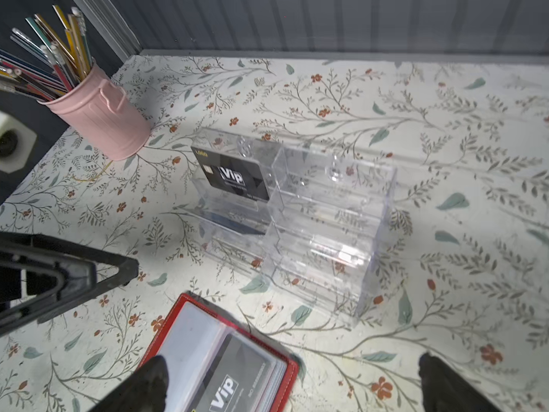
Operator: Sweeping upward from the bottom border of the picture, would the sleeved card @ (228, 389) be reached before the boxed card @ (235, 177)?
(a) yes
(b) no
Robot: a
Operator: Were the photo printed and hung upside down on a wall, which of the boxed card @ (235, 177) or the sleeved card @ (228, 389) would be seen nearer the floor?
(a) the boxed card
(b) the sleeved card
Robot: a
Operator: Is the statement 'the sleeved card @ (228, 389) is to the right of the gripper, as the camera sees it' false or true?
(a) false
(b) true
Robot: a
